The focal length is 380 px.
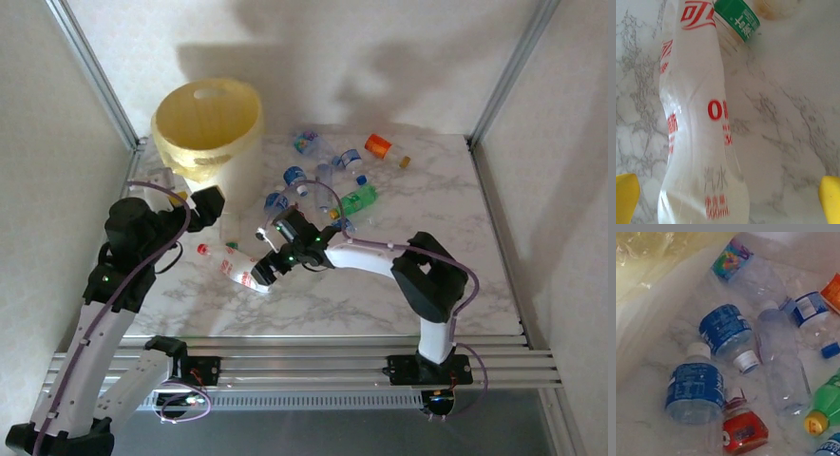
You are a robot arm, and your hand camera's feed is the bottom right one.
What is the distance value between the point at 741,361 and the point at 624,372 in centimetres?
15.6

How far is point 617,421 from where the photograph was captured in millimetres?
434

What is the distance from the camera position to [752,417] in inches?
17.56

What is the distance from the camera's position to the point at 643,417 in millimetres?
449

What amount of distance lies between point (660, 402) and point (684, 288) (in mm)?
192

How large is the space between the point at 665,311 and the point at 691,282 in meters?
0.035

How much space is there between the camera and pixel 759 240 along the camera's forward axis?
27.37 inches

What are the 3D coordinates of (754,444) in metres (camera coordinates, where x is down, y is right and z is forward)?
(0.114, 0.031, 0.444)

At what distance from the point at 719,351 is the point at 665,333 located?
7.9cm

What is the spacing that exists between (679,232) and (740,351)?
0.310m

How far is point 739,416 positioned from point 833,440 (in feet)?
0.443

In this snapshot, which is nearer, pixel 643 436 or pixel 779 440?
pixel 643 436

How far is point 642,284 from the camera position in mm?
229

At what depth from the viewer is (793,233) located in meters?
0.692

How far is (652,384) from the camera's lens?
1.565 ft

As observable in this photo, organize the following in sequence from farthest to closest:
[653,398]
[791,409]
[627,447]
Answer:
[791,409]
[653,398]
[627,447]

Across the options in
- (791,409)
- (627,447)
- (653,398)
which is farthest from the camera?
(791,409)

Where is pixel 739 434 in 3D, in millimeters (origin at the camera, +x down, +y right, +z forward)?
(100, 14, 436)

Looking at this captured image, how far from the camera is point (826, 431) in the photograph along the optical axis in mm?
557

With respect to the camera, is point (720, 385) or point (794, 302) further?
point (794, 302)

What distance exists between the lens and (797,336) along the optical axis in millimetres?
650

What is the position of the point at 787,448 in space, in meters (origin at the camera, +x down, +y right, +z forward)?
(0.138, 0.079, 0.511)

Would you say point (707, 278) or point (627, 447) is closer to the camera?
point (627, 447)
